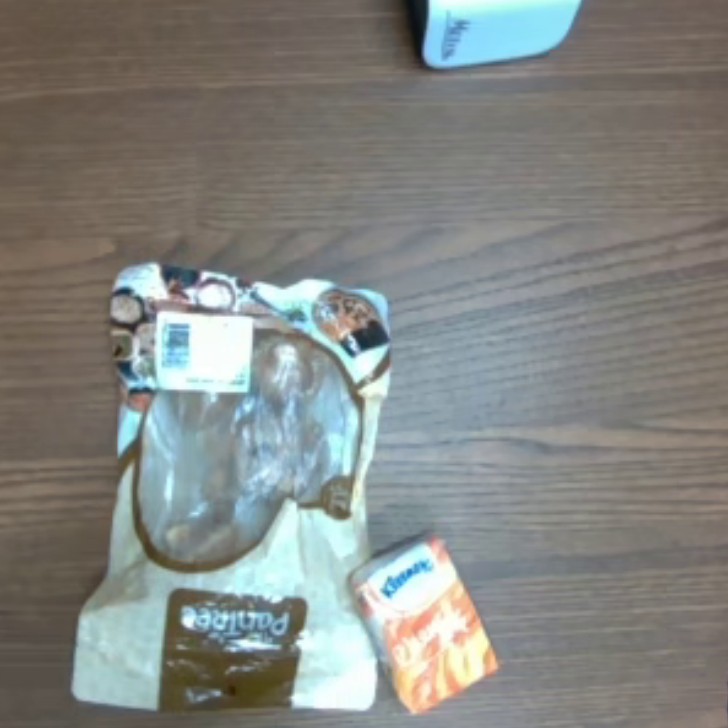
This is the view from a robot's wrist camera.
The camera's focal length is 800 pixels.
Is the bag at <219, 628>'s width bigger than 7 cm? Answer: yes
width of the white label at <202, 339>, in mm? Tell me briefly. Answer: The breadth of the white label at <202, 339> is about 49 mm.
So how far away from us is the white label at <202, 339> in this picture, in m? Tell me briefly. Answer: Measured from the camera, the white label at <202, 339> is 0.410 m away.
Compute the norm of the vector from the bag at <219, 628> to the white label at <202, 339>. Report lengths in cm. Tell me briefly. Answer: The distance separating the bag at <219, 628> and the white label at <202, 339> is roughly 14.5 cm.
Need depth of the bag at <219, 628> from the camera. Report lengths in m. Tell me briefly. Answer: Relative to the camera, the bag at <219, 628> sits at a depth of 0.393 m.
